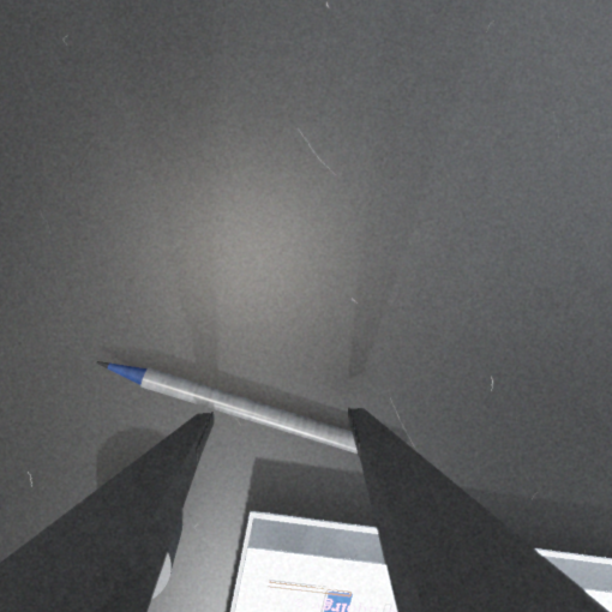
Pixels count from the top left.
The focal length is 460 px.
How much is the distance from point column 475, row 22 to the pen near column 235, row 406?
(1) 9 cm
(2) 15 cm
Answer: (2) 15 cm
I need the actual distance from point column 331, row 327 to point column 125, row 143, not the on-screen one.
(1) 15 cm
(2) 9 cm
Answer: (2) 9 cm
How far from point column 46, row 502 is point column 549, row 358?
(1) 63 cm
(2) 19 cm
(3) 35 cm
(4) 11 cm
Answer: (2) 19 cm
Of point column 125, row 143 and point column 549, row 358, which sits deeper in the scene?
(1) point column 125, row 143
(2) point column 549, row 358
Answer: (2) point column 549, row 358
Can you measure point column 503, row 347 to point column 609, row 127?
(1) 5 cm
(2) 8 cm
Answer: (2) 8 cm
